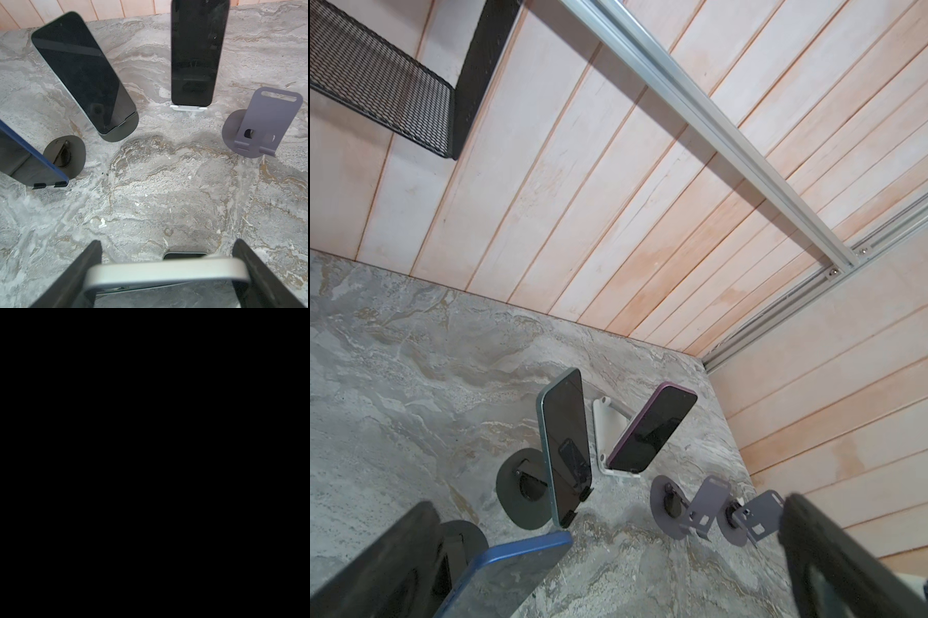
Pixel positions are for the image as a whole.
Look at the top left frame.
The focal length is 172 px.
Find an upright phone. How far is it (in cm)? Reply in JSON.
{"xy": [198, 53], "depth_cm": 24.3}
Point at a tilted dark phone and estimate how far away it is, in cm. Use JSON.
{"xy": [84, 74], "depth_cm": 24.0}
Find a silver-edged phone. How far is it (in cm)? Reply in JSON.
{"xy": [166, 273], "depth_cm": 7.0}
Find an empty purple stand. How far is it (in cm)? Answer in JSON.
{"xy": [262, 125], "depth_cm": 23.4}
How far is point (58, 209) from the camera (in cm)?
28.6
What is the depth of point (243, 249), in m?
0.081
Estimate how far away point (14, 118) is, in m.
0.353
